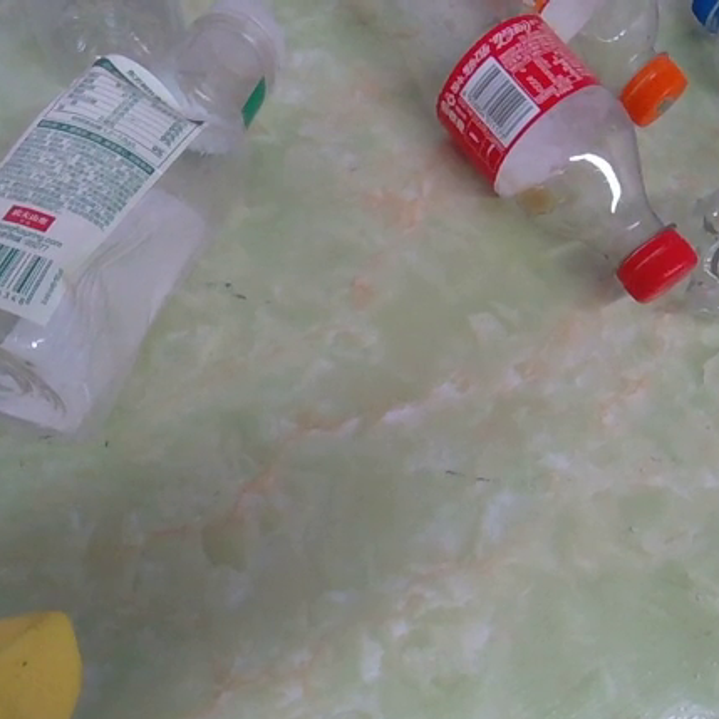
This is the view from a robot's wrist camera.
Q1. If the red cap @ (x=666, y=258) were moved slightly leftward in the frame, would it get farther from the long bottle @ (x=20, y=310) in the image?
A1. no

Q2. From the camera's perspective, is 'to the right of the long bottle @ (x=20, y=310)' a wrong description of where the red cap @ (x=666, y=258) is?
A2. no

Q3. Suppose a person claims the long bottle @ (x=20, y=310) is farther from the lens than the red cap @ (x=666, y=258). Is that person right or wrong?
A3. wrong

